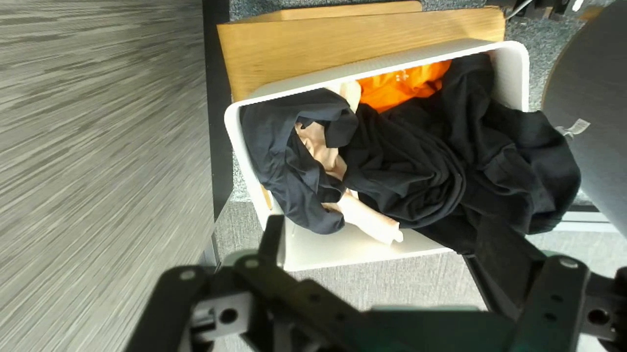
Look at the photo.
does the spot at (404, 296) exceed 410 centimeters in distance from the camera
No.
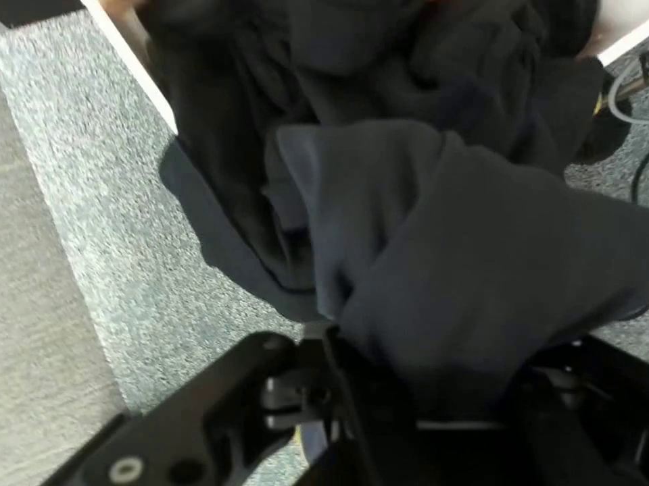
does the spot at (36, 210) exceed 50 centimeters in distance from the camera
Yes.
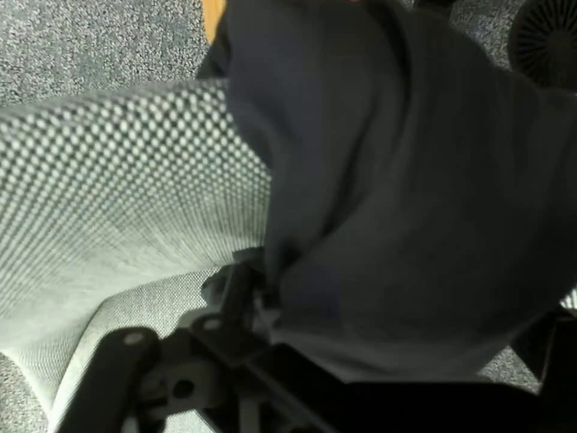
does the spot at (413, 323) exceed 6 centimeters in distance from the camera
Yes.
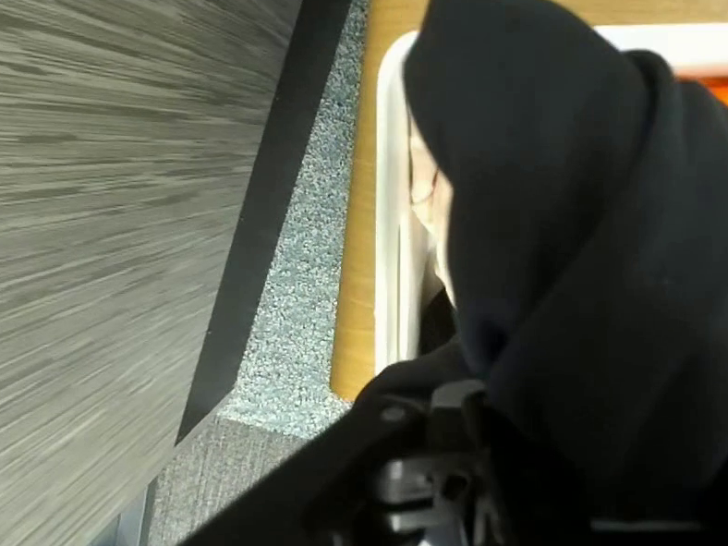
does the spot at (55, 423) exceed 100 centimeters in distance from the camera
No.
